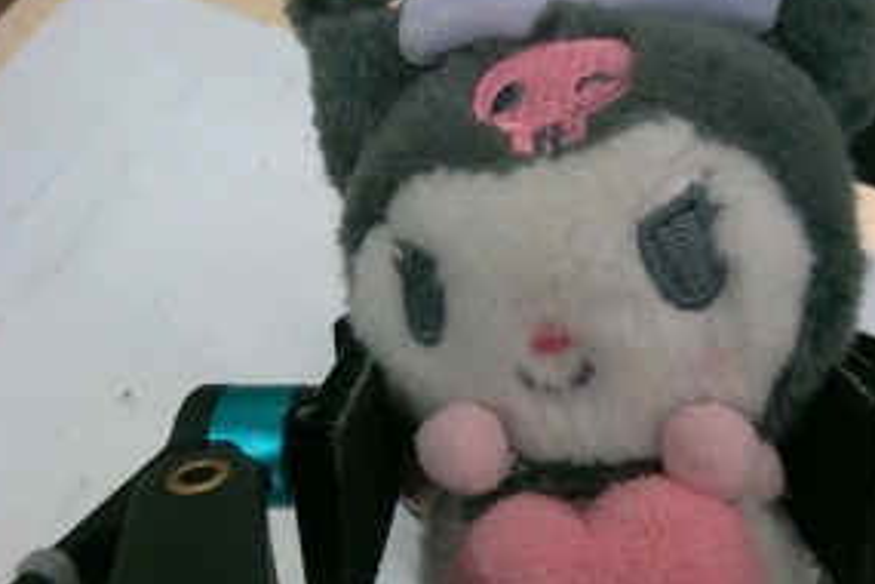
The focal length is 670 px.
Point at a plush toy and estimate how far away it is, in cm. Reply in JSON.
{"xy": [587, 118], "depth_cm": 7.2}
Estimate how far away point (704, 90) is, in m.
0.07
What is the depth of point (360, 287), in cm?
8.2
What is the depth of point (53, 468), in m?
0.36
